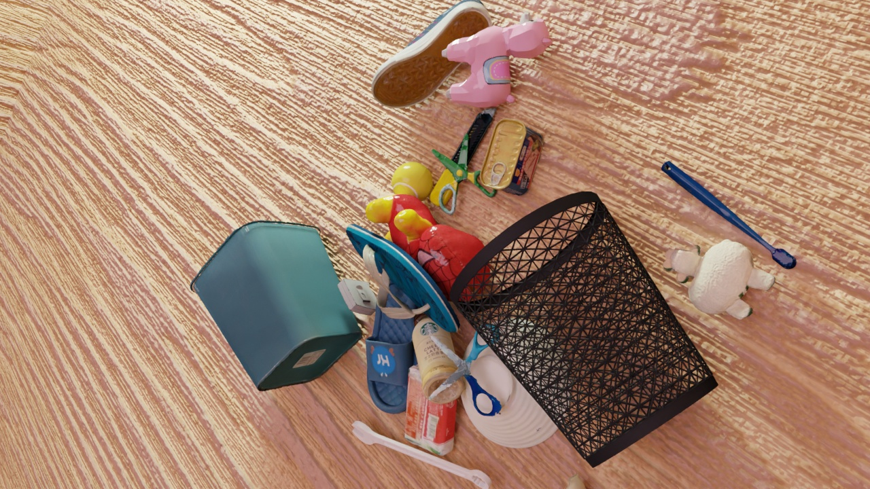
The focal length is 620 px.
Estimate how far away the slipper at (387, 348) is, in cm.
97.5
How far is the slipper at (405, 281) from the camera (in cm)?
91.2
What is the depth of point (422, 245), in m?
0.86
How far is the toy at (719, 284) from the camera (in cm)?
70.4
